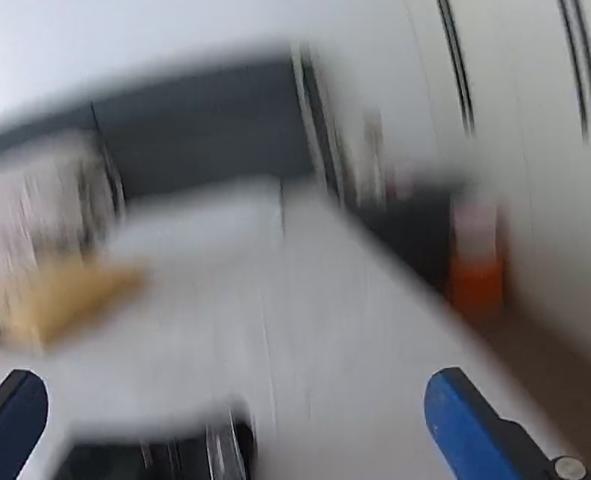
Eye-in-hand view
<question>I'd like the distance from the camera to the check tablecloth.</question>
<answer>Not in frame.</answer>
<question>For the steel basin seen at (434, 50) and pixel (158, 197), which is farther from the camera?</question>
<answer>Not found.</answer>
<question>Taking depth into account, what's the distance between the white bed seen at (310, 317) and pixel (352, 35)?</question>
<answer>1.95 m.</answer>
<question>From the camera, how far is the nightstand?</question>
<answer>2.11 m.</answer>
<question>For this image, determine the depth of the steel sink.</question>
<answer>No steel sink visible.</answer>
